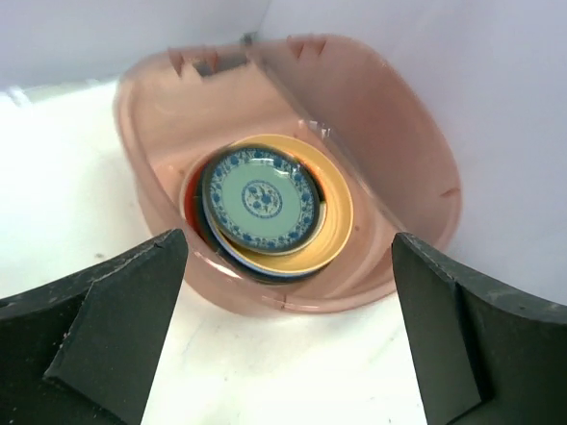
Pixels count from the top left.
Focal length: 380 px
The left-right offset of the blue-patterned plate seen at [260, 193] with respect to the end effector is 5.0 cm left.
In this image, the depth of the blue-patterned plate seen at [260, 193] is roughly 50.4 cm.
